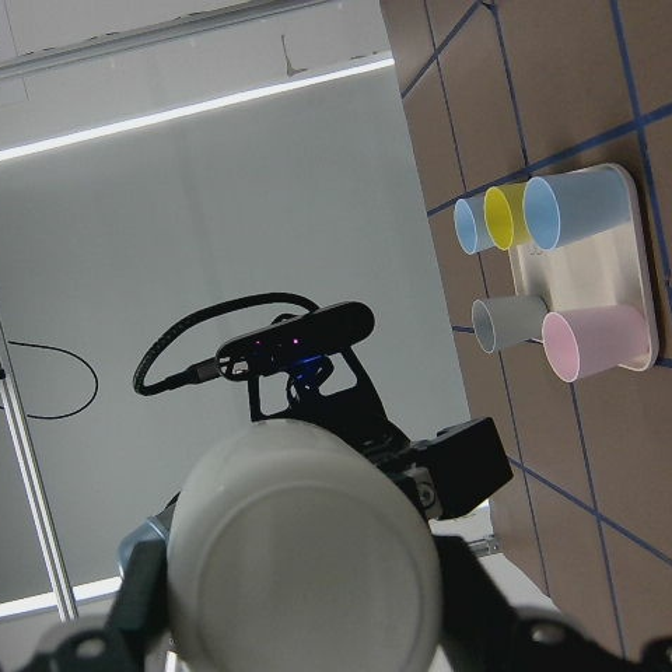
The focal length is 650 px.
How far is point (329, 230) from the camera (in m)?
2.233
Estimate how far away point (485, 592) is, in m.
0.127
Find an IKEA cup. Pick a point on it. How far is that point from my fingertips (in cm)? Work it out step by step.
Where the fingertips would meet: at (299, 575), depth ~ 16.0 cm
IKEA cup: at (588, 342), depth ~ 65.3 cm
Ahead = object depth - fingertip depth = 65.3 - 16.0 = 49.3 cm
Right of the fingertips ~ 32.5 cm
Down from the fingertips ~ -4.9 cm
Total distance = sqrt(ahead**2 + right**2 + down**2) = sqrt(49.3**2 + 32.5**2 + (-4.9)**2) = 59.3 cm
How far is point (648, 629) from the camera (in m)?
0.823
